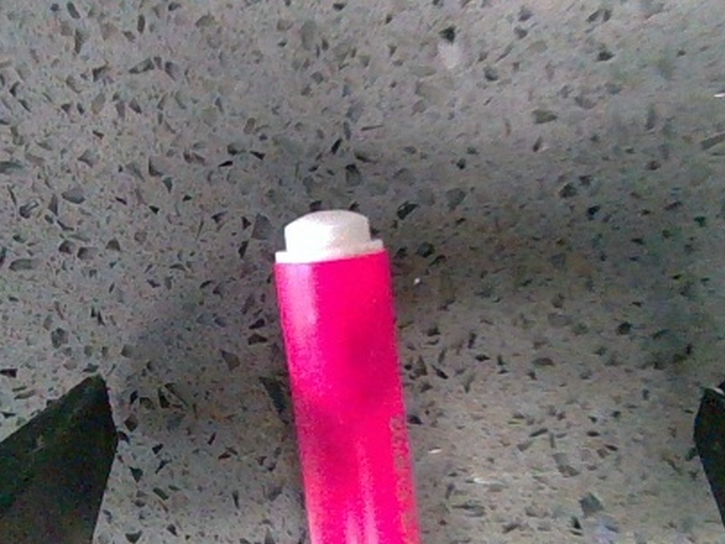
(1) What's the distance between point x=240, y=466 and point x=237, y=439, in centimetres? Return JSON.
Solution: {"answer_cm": 0.4}
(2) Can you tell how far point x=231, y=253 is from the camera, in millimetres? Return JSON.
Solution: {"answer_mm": 103}
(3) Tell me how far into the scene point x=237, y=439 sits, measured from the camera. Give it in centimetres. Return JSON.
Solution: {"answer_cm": 10.6}
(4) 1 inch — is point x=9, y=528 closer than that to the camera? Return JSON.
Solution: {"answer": false}
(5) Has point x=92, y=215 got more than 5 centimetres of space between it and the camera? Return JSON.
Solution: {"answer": true}
